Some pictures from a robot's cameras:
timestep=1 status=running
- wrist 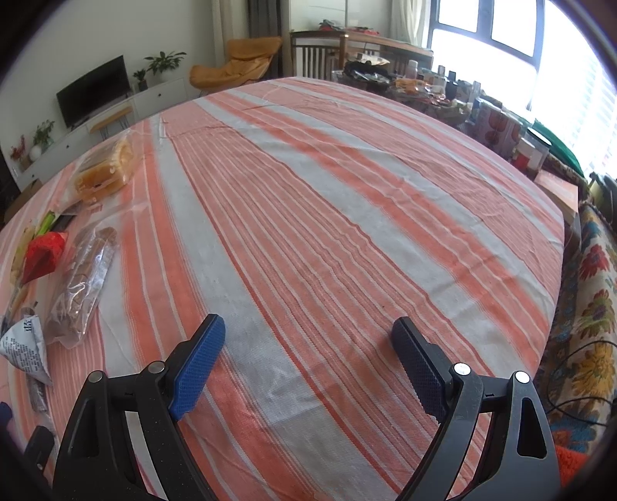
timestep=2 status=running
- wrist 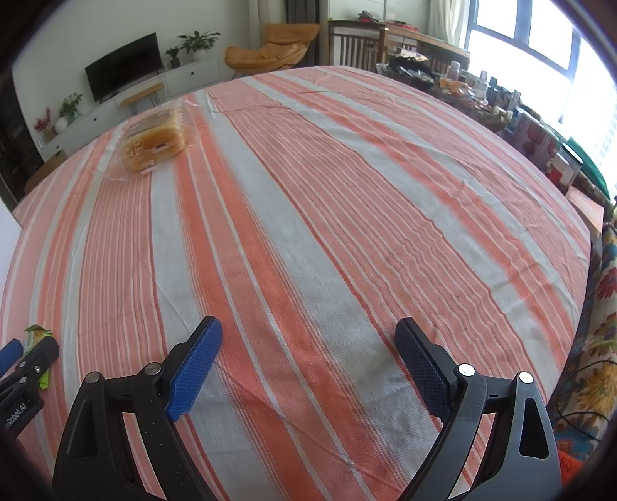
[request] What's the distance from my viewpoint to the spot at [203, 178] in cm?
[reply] 19.3 cm.
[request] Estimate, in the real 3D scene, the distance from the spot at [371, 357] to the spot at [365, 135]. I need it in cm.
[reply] 22.0 cm.
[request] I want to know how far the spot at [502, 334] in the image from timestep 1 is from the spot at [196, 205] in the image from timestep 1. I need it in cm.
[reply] 24.6 cm.
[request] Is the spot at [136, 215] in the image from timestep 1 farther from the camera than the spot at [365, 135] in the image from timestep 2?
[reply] No.
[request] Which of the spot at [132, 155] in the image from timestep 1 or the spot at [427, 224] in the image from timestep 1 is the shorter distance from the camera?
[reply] The spot at [427, 224] in the image from timestep 1.
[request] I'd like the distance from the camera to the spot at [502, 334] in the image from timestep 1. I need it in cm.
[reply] 10.6 cm.
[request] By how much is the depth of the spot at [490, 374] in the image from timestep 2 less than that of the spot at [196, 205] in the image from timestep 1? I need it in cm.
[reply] 8.8 cm.
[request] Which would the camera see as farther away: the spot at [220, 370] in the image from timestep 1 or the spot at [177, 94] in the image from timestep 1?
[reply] The spot at [177, 94] in the image from timestep 1.
